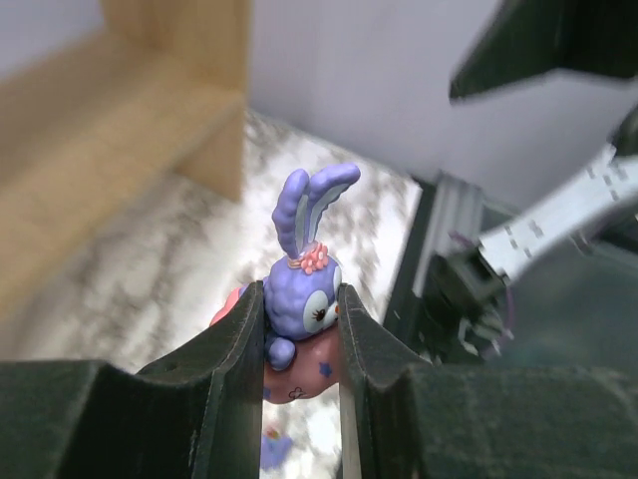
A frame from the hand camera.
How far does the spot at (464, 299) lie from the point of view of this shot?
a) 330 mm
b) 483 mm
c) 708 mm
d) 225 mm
b
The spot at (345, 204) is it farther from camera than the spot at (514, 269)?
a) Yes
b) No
a
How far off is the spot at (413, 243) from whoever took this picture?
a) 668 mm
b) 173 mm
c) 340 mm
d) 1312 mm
a
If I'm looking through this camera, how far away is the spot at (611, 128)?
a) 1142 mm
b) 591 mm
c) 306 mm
b
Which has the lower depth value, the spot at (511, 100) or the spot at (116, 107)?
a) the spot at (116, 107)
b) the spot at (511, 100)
a
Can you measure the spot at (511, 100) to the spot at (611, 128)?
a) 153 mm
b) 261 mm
a
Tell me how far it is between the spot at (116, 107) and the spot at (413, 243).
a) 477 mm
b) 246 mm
a
